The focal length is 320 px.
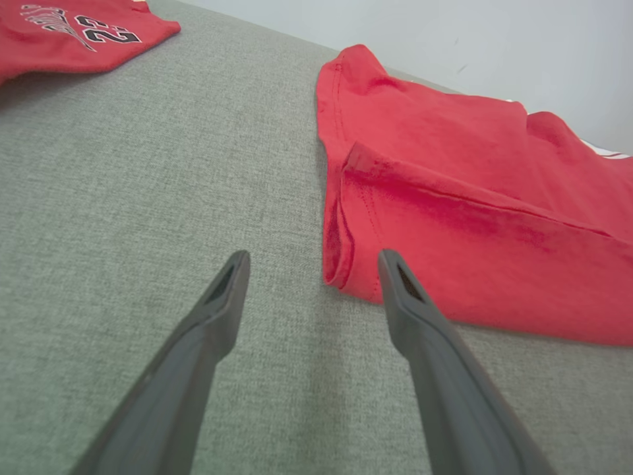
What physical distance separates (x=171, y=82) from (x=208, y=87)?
0.022 metres

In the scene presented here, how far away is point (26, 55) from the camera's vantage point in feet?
0.452

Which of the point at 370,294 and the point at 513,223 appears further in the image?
the point at 513,223

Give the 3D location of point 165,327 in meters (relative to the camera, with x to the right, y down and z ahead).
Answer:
(-0.053, 0.031, 0.111)

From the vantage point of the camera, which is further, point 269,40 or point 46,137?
point 269,40

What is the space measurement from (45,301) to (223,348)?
0.235ft

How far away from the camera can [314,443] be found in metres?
0.107

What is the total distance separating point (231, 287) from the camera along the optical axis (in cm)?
8.6

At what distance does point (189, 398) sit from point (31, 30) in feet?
0.656

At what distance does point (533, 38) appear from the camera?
0.512 m

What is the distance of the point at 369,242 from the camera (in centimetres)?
13.8

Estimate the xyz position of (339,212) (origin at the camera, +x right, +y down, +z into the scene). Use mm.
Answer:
(10, -11, 148)

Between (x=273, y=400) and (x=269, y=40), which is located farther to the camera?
(x=269, y=40)

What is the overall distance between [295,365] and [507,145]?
0.679ft

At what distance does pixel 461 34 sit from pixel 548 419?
56.3 centimetres

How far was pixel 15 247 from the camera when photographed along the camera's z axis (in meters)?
0.109

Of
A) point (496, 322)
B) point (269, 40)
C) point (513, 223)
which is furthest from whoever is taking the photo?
point (269, 40)

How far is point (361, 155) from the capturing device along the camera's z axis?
14.8 centimetres

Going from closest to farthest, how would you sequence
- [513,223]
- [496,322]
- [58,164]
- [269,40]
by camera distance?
[58,164]
[496,322]
[513,223]
[269,40]

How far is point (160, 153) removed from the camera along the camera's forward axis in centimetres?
15.0

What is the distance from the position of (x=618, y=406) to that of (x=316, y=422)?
150 millimetres

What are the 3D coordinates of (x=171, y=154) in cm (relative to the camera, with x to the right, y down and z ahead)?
(-7.0, -4.0, 15.2)

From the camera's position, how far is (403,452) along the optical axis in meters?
0.114
